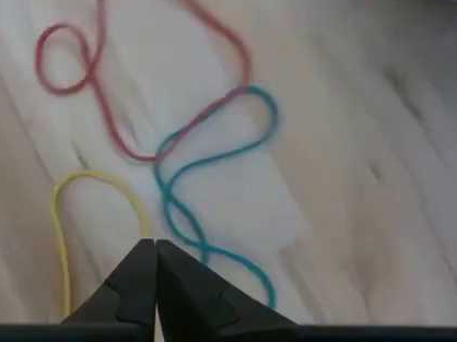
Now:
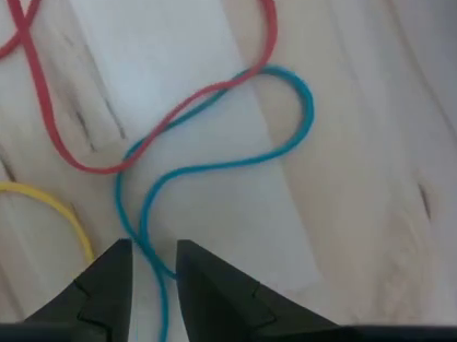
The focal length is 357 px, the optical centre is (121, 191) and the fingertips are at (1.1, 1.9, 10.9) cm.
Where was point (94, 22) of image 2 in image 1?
[135, 66]
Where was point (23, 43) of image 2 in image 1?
[91, 80]
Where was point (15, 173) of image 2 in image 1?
[88, 163]
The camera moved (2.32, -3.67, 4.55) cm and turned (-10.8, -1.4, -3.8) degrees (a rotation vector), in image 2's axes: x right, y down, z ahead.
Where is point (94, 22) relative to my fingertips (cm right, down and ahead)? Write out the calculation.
In image 1: (135, 66)
Lens distortion: small
Corrected for the turn = (135, 66) rotated by (10.8, 1.4, 3.8) degrees = (157, -14)
Disparity in x = 157 - 94 = 63 px
Pixels from centre = 157 - 121 = 36 px
Depth = (focal length * move right - pixels from centre * move ahead) / disparity = (357 * 2.32 - 36 * 4.55) / 63 = (828.24 - 163.8) / 63 = 664.44 / 63 = 10.5 cm
Right of the camera = (x - centre x) * depth / focal length = (94 - 121) * 10.5 / 357 = -0.8 cm
Down from the camera = (y - centre y) * depth / focal length = (22 - 191) * 10.5 / 357 = -5.0 cm
From the fingertips = (right, down, depth) - fingertips = (-0.8, -5.0, 10.5) - (1.1, 1.9, 10.9) = (-1.9, -6.9, -0.4) cm
Would closing now pinch that exact spot? no
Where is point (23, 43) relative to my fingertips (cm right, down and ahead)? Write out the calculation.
In image 1: (91, 80)
Lens distortion: small
Corrected for the turn = (91, 80) rotated by (10.8, 1.4, 3.8) degrees = (108, -1)
Disparity in x = 108 - 23 = 85 px
Pixels from centre = 108 - 121 = -13 px
Depth = (focal length * move right - pixels from centre * move ahead) / disparity = (357 * 2.32 - (-13) * 4.55) / 85 = (828.24 - (-59.15)) / 85 = 887.39 / 85 = 10.4 cm
Right of the camera = (x - centre x) * depth / focal length = (23 - 121) * 10.4 / 357 = -2.9 cm
Down from the camera = (y - centre y) * depth / focal length = (43 - 191) * 10.4 / 357 = -4.3 cm
From the fingertips = (right, down, depth) - fingertips = (-2.9, -4.3, 10.4) - (1.1, 1.9, 10.9) = (-4.0, -6.2, -0.5) cm
Would closing now pinch that exact spot? no
